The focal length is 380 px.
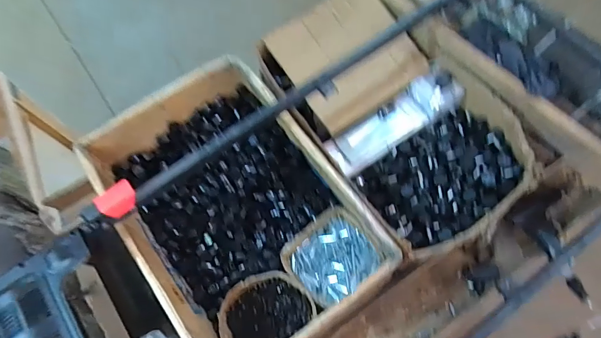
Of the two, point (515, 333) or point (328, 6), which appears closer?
point (515, 333)

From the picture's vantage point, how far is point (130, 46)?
1.985 meters

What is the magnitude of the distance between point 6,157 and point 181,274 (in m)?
0.418

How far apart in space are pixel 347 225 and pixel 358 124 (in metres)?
0.220

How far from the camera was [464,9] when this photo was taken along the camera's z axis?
2.680ft

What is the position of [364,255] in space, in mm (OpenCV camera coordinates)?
(121, 161, 702)

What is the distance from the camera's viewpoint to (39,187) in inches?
38.52

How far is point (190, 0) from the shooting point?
2.088 m

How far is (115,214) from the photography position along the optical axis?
61.2 cm

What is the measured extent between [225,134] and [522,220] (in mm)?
639

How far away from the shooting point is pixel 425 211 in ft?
2.354

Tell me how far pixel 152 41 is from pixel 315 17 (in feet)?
4.636

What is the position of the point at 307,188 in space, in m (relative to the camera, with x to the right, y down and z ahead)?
(0.016, 0.041, 0.772)

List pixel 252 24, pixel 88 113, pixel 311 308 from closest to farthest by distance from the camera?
pixel 311 308, pixel 88 113, pixel 252 24

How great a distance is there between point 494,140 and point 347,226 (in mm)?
343

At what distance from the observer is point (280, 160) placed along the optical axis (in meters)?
0.795

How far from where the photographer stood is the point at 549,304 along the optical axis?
2.202 ft

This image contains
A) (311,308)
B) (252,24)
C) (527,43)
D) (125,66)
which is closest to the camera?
(311,308)

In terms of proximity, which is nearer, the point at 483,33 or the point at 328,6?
the point at 483,33

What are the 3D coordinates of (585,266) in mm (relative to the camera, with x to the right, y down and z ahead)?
(1046, 355, 1290)

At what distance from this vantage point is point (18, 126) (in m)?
1.046

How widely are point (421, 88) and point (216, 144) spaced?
1.450ft

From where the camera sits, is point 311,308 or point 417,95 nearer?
point 311,308
